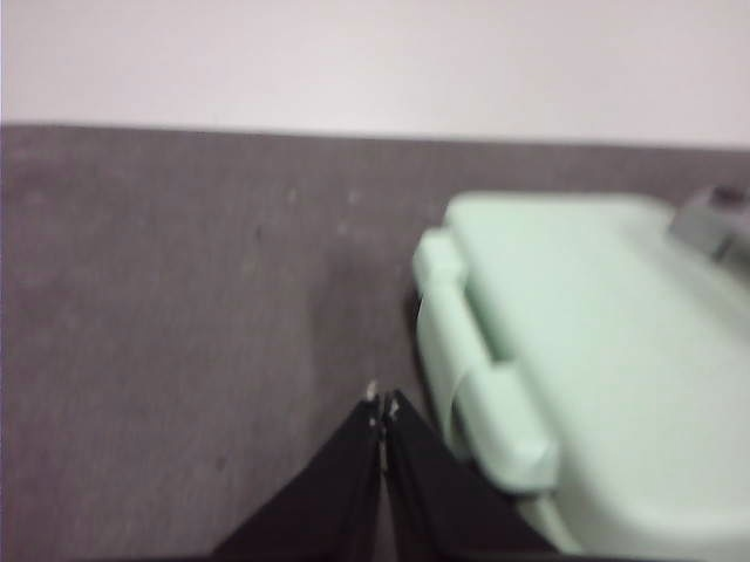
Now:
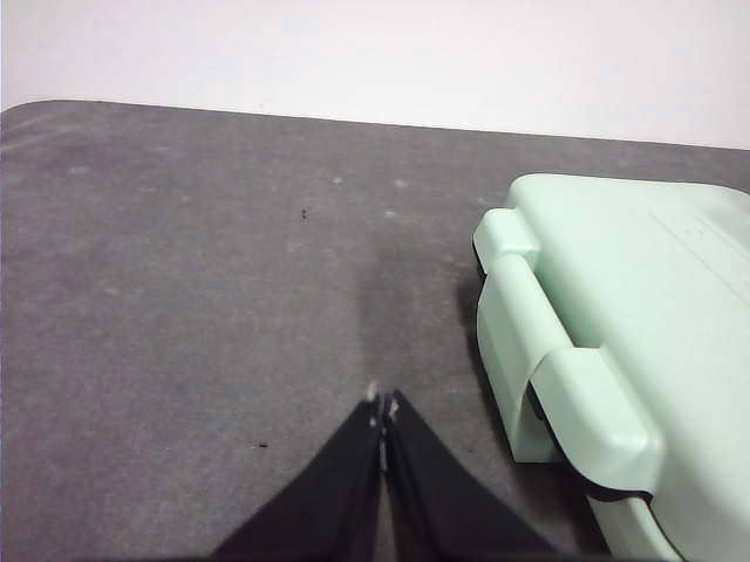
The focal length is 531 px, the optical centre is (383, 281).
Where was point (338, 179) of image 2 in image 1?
[292, 196]
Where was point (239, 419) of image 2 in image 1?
[199, 440]
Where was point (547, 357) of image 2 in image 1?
[468, 374]
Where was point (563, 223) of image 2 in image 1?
[489, 244]
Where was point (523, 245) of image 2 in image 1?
[453, 268]
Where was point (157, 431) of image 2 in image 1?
[121, 456]
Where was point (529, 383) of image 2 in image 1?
[455, 396]
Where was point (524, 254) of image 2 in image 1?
[454, 277]
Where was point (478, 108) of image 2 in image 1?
[428, 117]
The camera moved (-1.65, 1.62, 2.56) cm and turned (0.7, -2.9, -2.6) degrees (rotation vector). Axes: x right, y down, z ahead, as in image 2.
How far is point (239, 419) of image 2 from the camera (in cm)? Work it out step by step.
Match in image 1: (199, 440)
Lens distortion: small
Corrected for the turn = (199, 440) rotated by (-0.7, 2.9, 2.6) degrees = (221, 437)
Shift in x = 221 − 239 = -18 px
Pixels from centre = 221 − 383 = -162 px
Depth = (focal length × move right − pixels from centre × move ahead) ÷ shift = (531 × (-1.65) − (-162) × 2.56) ÷ (-18) = (-876.15 − (-414.72)) ÷ (-18) = -461.43 ÷ (-18) = 25.6 cm
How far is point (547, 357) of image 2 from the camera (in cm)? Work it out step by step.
Match in image 1: (468, 374)
Lens distortion: small
Corrected for the turn = (468, 374) rotated by (-0.7, 2.9, 2.6) degrees = (492, 386)
Shift in x = 492 − 547 = -55 px
Pixels from centre = 492 − 383 = 109 px
Depth = (focal length × move right − pixels from centre × move ahead) ÷ shift = (531 × (-1.65) − 109 × 2.56) ÷ (-55) = (-876.15 − 279.04) ÷ (-55) = -1155.19 ÷ (-55) = 21.0 cm
